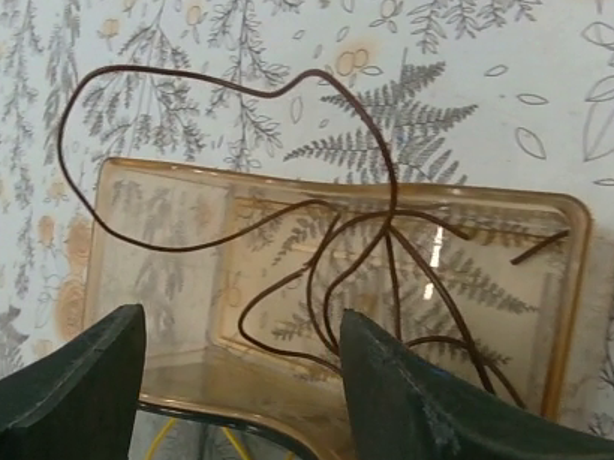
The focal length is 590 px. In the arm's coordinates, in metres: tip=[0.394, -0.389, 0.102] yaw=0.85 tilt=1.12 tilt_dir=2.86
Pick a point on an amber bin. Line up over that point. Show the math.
Amber bin: at (526, 309)
Spot straight below the gripper: (389, 314)
Offset right in the image: about 0.046 m
Offset up in the image: about 0.003 m
Image right, in the arm's axes = (cos(yaw), sin(yaw)) = (cos(0.85), sin(0.85)) = (0.660, 0.751)
Image up, in the arm's axes = (-sin(yaw), cos(yaw)) = (-0.751, 0.660)
Move = offset right * image right + offset up * image up = 0.046 * (0.660, 0.751) + 0.003 * (-0.751, 0.660) = (0.028, 0.037) m
Target = tip + move = (0.394, -0.389) + (0.028, 0.037) = (0.422, -0.352) m
Distance to move = sqrt(0.028^2 + 0.037^2) = 0.046 m
Lined up before moving (within 0.02 m)? 0.046 >= 0.02, so no
